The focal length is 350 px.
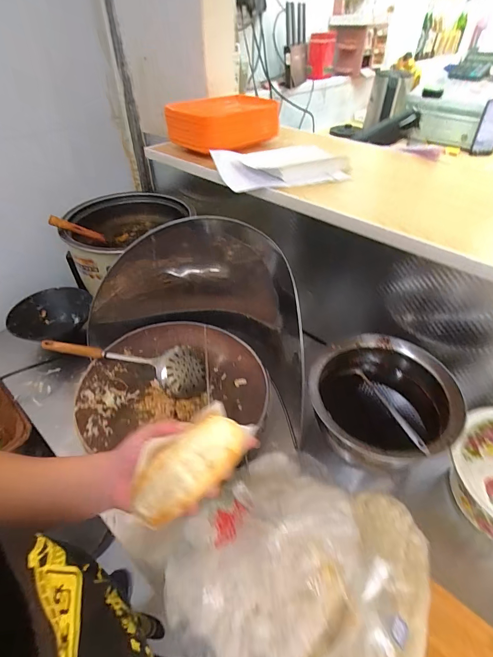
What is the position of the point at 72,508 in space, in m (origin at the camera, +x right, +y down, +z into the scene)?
(-0.187, 0.193, 0.371)

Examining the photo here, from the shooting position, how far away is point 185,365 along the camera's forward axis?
2.299 ft

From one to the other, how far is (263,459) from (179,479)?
1.248 ft

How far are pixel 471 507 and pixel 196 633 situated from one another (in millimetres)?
439

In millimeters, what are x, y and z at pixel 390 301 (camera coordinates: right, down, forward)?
(350, -64, 838)

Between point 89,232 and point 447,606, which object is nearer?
point 447,606

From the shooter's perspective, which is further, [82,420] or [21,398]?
[21,398]

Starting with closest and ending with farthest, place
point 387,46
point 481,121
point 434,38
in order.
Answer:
point 481,121, point 387,46, point 434,38

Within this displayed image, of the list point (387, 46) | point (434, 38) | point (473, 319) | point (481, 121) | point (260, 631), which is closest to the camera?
point (260, 631)

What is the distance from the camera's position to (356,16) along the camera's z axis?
3.933ft

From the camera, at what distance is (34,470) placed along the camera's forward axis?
37.4 centimetres

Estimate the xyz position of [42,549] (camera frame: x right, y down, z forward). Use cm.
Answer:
(-14.5, 15.7, 24.5)

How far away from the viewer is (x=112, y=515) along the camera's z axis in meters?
0.575

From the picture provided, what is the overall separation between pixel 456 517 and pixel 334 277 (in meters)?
0.560

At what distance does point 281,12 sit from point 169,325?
1010 millimetres

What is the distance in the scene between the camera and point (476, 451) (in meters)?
0.542

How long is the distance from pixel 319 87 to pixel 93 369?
3.824ft

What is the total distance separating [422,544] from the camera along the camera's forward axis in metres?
0.506

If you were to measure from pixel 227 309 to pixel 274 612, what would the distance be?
58.3 centimetres

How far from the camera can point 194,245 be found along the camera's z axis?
0.988 metres

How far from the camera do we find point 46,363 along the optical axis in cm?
77.9

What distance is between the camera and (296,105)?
1.151m

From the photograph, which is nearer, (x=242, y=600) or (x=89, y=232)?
(x=242, y=600)
